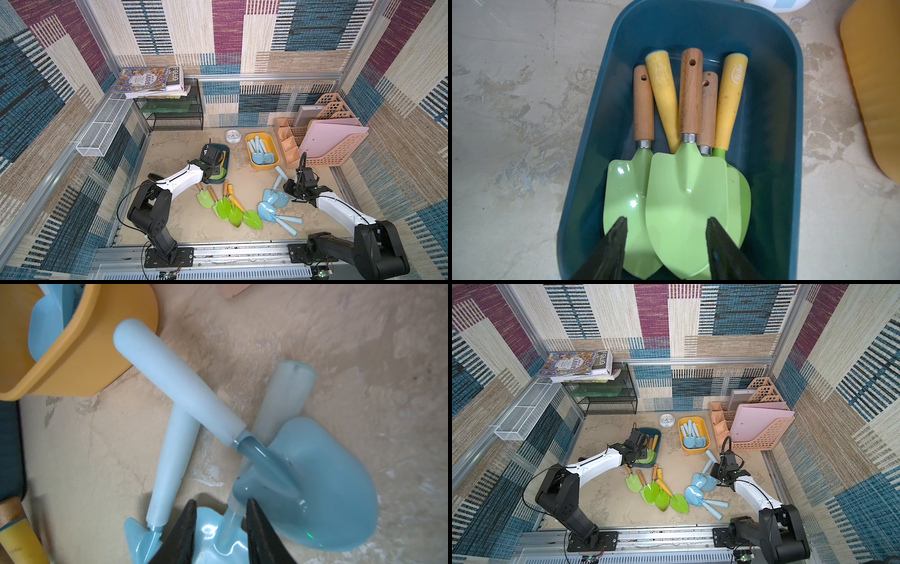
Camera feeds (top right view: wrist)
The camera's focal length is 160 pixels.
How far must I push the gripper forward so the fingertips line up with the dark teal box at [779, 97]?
approx. 3.1 inches
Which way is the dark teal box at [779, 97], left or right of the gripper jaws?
right
